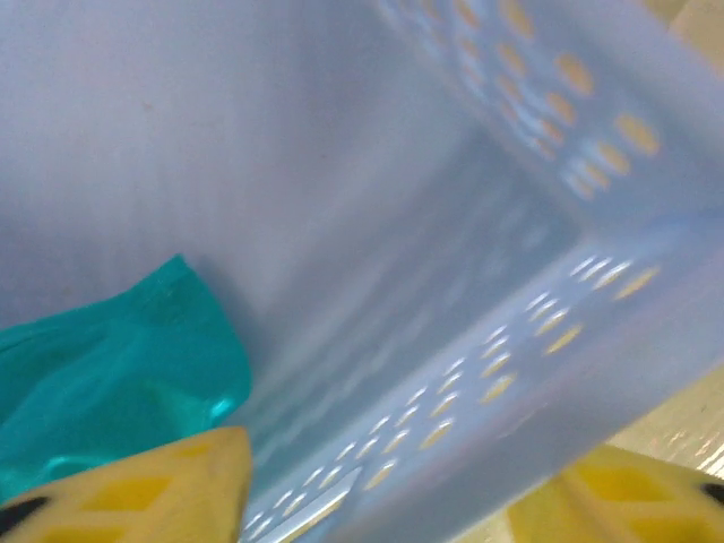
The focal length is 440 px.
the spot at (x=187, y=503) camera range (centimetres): 7
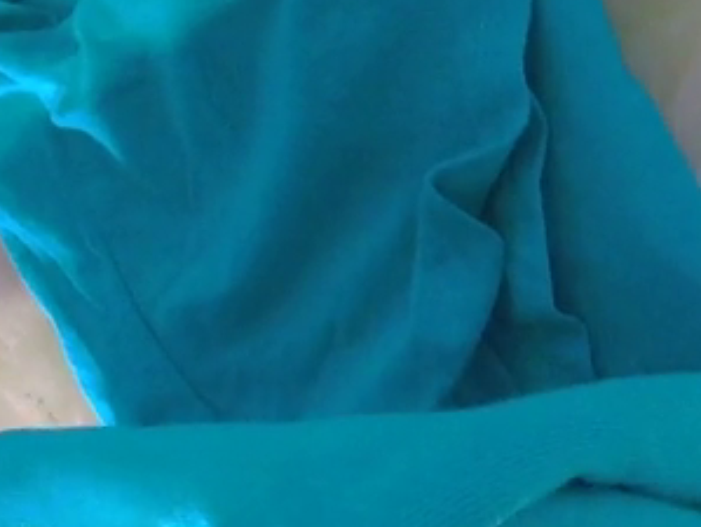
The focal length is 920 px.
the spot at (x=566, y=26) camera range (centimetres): 18
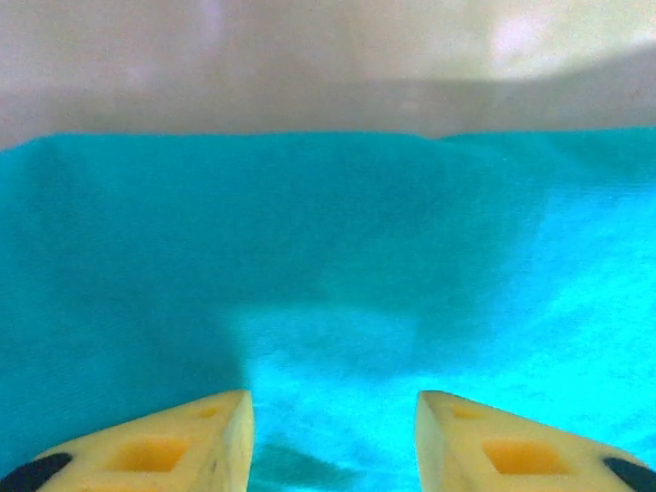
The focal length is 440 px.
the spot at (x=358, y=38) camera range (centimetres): 7
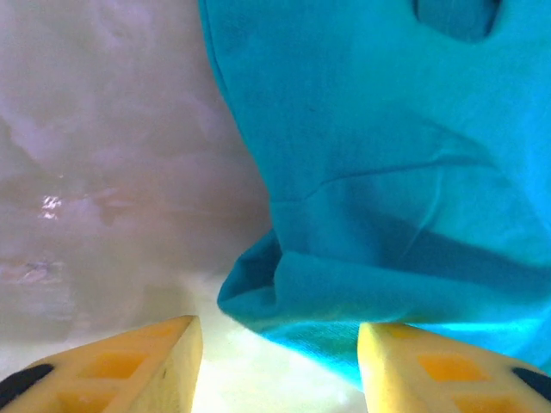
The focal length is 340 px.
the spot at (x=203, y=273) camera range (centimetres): 10
